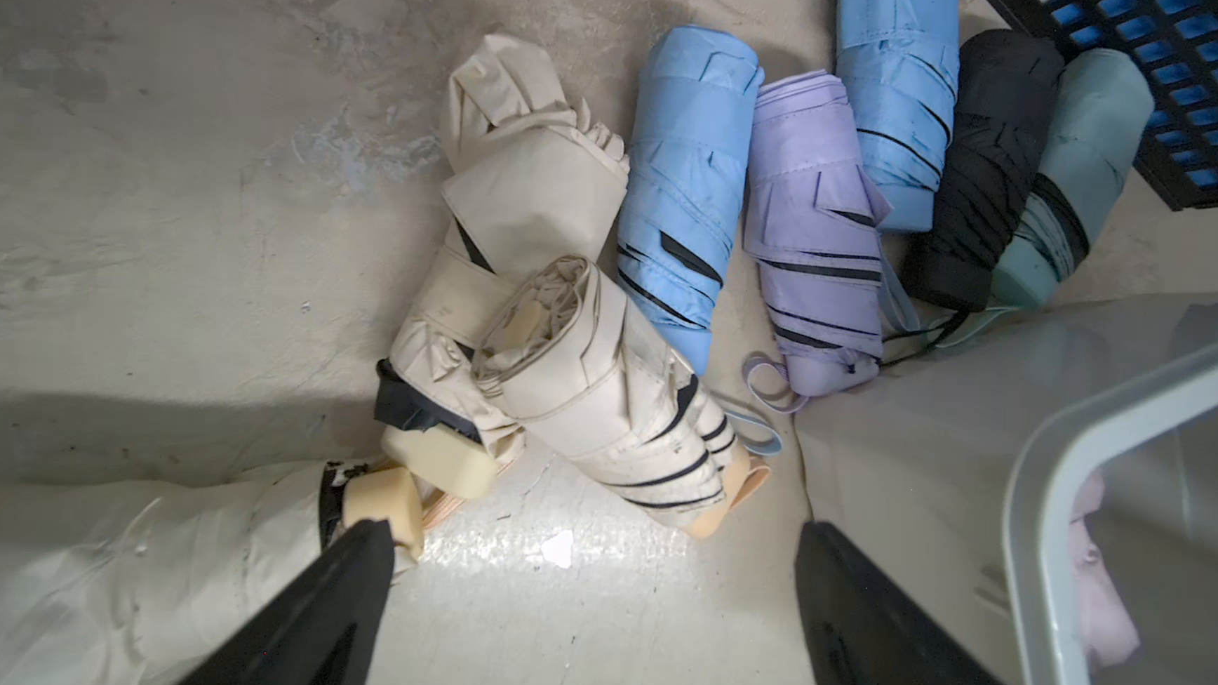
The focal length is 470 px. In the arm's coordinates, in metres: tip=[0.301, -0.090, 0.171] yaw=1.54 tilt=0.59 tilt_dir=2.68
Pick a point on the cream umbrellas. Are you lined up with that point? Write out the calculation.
Cream umbrellas: pixel (588, 379)
Going straight down, the gripper lands at: (541, 443)
Offset right in the image ≈ 0.013 m
Offset up in the image ≈ 0.022 m
Image right, in the arm's axes = (cos(yaw), sin(yaw)) = (cos(1.54), sin(1.54)) = (0.031, 1.000)
Image up, in the arm's axes = (-sin(yaw), cos(yaw)) = (-1.000, 0.031)
Move = offset right × image right + offset up × image up = 0.013 × (0.031, 1.000) + 0.022 × (-1.000, 0.031) = (-0.022, 0.014) m
Goal = tip + move = (0.301, -0.090) + (-0.022, 0.014) = (0.279, -0.076) m
Length of the move = √((-0.022)² + 0.014²) = 0.026 m
Lined up (within 0.02 m)? 0.026 ≥ 0.02, so no
